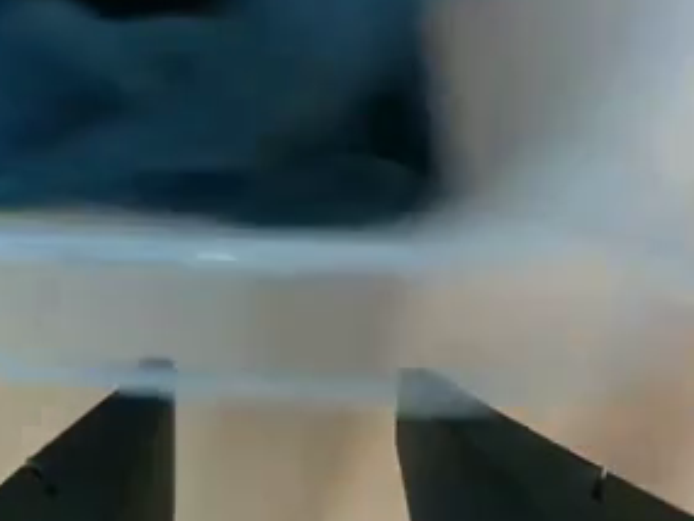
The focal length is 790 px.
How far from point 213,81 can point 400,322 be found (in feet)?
0.253

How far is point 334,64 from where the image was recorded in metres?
0.193

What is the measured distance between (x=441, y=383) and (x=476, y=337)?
0.015m

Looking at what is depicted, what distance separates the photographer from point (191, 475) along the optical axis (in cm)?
21.0

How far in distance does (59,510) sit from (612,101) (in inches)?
7.15

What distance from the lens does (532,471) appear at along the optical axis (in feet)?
0.261

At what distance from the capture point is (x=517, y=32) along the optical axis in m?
0.210

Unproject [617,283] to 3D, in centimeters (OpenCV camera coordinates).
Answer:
(6.6, 0.6, 20.8)

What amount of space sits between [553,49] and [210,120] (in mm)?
89

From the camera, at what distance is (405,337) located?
20.7 cm

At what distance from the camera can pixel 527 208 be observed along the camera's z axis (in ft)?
0.682

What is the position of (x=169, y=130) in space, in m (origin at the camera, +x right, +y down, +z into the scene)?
(-0.043, -0.031, 0.185)

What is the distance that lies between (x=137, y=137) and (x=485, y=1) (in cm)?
9.6

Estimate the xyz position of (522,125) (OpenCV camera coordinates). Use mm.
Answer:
(43, -34, 209)

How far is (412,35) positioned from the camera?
0.202 metres

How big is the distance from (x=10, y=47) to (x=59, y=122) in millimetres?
22

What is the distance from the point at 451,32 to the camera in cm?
20.7

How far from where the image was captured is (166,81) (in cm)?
18.5
